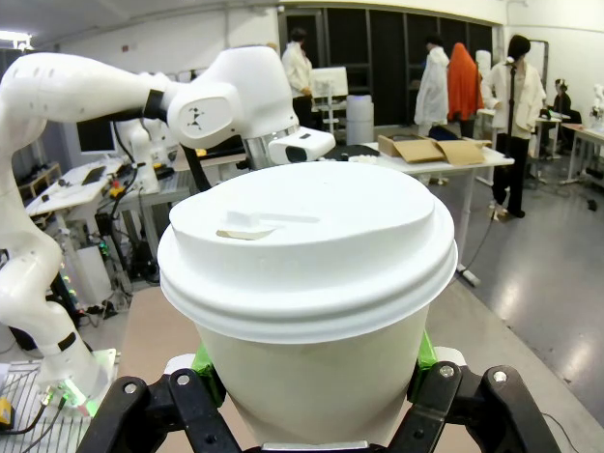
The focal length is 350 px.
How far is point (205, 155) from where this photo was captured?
1.972 metres

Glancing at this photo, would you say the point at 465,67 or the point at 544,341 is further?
the point at 465,67

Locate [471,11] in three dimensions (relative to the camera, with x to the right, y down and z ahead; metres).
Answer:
(3.377, -4.325, 5.532)

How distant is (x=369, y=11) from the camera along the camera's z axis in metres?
5.630

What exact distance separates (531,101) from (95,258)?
3521 millimetres

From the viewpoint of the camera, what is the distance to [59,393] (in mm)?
638

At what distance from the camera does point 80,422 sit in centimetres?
63.2

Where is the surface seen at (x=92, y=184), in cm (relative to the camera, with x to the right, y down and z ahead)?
(-145.0, -30.1, 213.1)

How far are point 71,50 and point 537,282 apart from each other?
7.074 m

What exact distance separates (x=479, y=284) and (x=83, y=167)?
3.267 meters

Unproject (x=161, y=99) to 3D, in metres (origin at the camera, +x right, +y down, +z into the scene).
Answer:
(-0.211, -0.193, 0.479)

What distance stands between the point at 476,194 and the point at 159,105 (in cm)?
372.4

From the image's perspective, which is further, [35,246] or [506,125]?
[506,125]

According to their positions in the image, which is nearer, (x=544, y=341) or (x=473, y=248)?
(x=544, y=341)

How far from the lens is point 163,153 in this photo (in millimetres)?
2694

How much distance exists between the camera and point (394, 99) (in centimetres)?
642.7

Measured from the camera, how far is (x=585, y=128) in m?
3.308

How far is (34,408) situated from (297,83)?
3966 mm

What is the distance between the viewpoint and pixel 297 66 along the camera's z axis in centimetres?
385.5

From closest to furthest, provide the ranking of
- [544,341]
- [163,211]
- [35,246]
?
[35,246]
[544,341]
[163,211]

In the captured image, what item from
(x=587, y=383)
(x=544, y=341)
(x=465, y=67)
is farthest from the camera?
(x=465, y=67)

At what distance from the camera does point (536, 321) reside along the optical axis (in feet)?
5.786

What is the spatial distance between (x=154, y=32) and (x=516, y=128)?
5.530 metres
